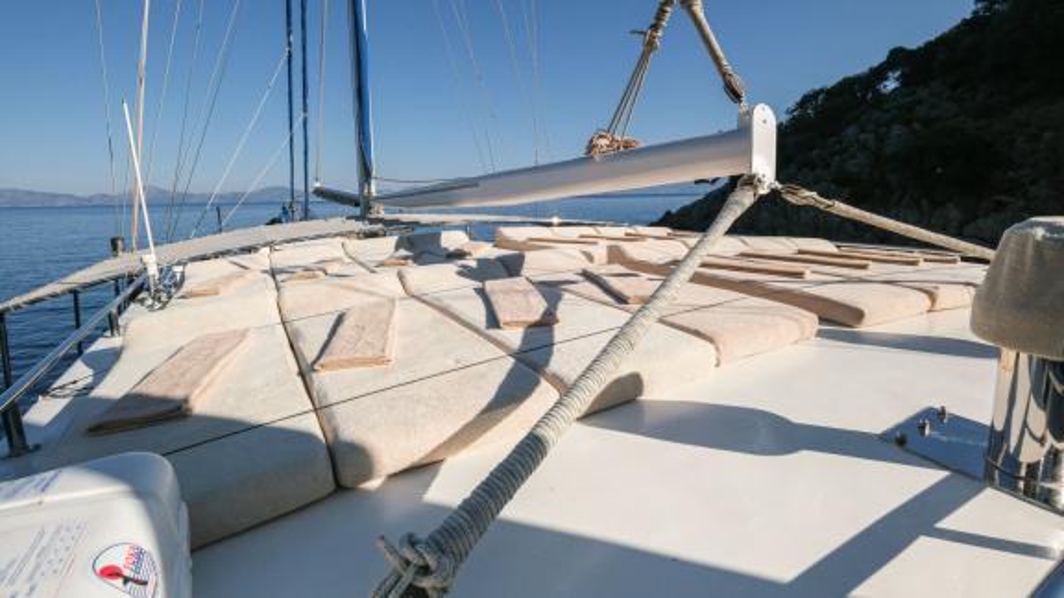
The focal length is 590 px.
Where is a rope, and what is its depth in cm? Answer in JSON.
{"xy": [880, 222], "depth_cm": 280.7}
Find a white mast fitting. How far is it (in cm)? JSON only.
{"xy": [603, 170], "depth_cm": 279.8}
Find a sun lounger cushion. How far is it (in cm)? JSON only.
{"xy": [582, 344], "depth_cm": 244.3}
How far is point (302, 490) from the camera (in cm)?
171.0
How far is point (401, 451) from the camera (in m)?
1.805
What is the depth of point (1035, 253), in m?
1.392
